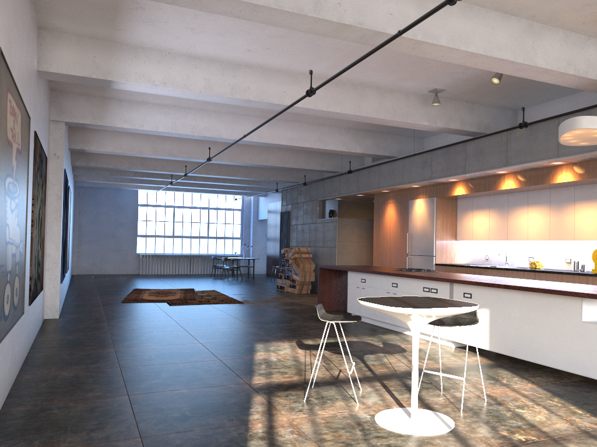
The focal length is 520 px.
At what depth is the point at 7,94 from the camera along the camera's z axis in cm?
397

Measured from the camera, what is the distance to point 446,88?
8.39 meters

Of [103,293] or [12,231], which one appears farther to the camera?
[103,293]

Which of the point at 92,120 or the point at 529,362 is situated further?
the point at 92,120

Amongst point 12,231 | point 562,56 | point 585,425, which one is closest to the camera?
point 585,425

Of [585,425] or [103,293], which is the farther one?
[103,293]

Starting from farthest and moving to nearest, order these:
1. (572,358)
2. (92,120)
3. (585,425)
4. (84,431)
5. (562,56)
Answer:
(92,120)
(562,56)
(572,358)
(585,425)
(84,431)

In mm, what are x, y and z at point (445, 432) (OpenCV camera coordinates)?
(935, 1474, 3850)

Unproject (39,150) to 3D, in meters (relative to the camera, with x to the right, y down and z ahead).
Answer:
(-3.81, -1.15, 7.01)

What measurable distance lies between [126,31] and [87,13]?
1.81ft

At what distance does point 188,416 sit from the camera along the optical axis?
4.09 m

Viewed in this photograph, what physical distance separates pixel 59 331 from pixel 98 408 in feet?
13.5

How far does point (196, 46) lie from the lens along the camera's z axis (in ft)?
22.3

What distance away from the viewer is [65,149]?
9859mm

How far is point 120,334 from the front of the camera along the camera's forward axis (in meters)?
7.64

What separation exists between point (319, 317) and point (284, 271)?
1089 centimetres

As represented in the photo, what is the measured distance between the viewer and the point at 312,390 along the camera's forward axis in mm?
4898

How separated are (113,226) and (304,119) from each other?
13867mm

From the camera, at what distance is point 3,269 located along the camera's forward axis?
4.03 metres

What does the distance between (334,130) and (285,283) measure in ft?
18.6

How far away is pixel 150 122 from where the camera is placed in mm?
9655

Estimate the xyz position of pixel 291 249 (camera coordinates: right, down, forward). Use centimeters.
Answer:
(-88, 44, 1559)

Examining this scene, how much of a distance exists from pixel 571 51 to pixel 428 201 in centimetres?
519
